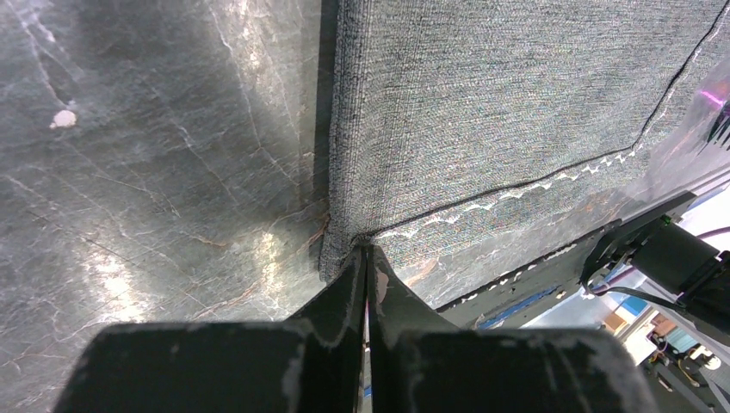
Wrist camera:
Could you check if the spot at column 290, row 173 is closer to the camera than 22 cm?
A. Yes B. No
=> A
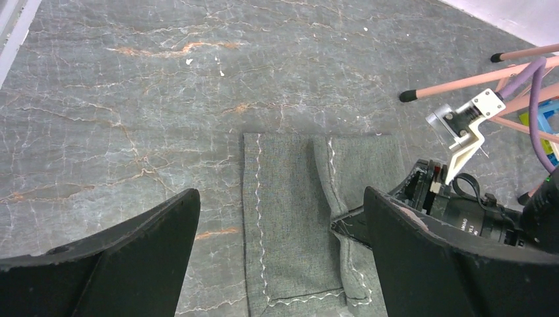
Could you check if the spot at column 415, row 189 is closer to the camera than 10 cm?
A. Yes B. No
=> B
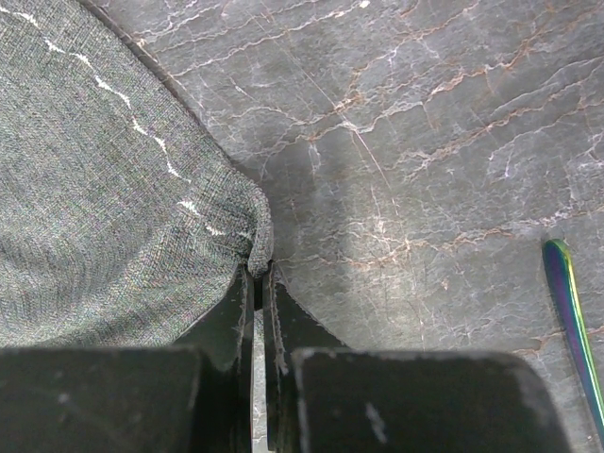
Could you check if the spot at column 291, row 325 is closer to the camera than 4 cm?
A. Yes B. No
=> B
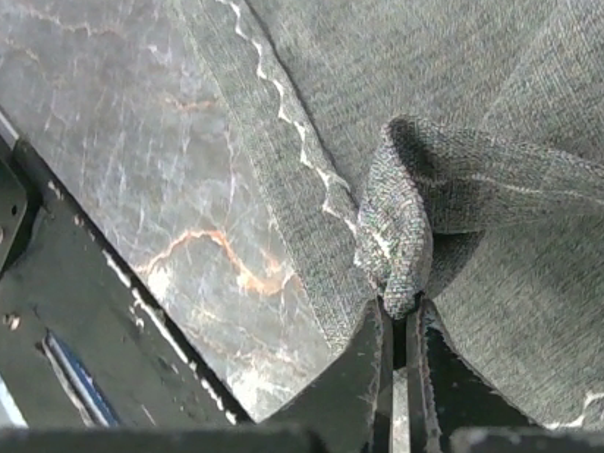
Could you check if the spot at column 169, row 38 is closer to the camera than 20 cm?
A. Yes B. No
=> B
